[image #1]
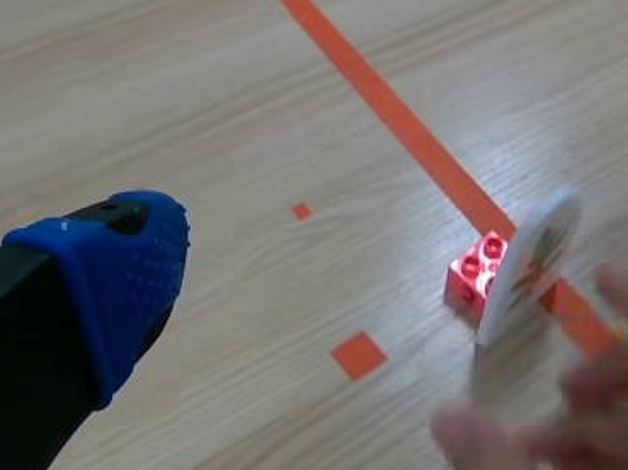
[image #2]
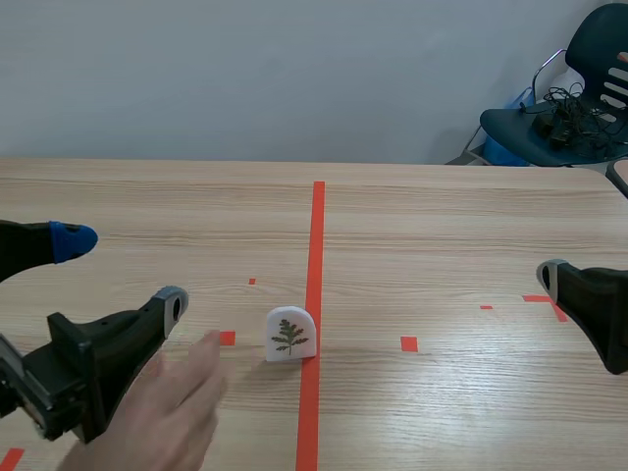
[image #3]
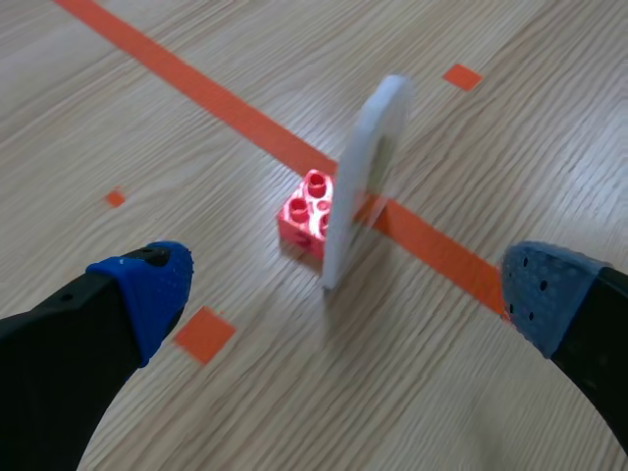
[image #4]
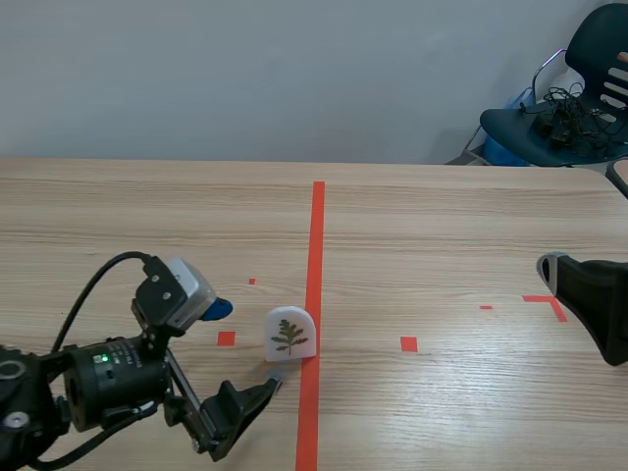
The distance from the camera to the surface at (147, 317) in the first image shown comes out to 109 mm.
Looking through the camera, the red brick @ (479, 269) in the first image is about 320 mm away.
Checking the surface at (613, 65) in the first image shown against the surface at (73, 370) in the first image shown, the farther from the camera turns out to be the surface at (613, 65) in the first image shown.
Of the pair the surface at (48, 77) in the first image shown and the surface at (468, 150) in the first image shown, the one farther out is the surface at (48, 77) in the first image shown.
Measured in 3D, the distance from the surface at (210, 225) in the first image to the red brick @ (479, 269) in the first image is 144 mm.
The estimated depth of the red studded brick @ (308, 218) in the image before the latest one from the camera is 172 mm.
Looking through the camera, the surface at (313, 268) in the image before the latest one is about 180 mm away.
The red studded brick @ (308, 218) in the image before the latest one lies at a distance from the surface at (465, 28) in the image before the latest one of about 192 mm.
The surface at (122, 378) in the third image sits 88 mm from the camera.
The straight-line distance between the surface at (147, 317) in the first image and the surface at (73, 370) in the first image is 16 mm.
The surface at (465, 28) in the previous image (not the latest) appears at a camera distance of 260 mm.
